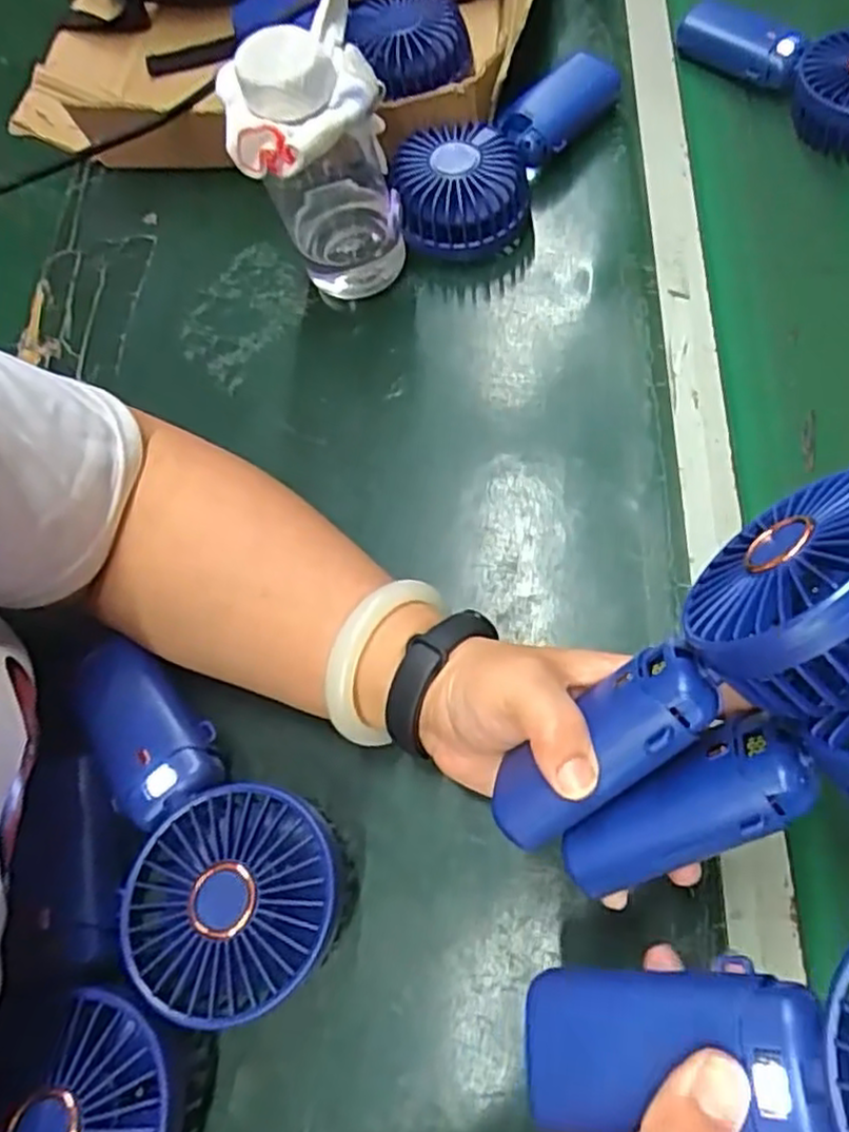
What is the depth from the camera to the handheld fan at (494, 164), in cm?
49.5
